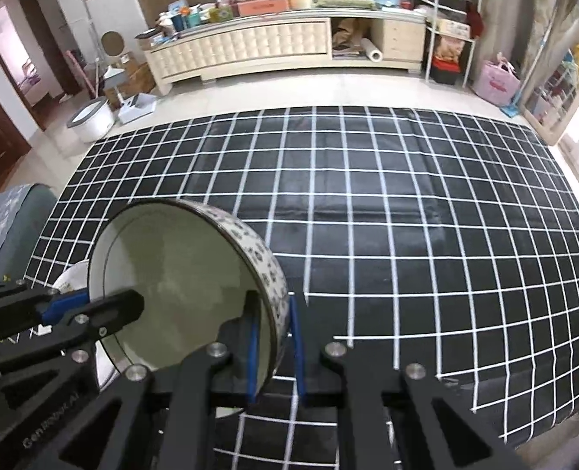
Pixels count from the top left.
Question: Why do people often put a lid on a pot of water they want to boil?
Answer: A lid traps heat, so the water boils sooner.

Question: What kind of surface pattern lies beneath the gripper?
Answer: A black surface with white grid lines

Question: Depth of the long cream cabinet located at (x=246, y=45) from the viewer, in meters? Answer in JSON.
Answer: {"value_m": 1.205}

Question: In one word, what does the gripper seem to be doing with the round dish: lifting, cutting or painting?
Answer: Lifting

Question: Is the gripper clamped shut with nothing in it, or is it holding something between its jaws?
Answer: Its jaws are partly open, closed around the rim of a round dish.

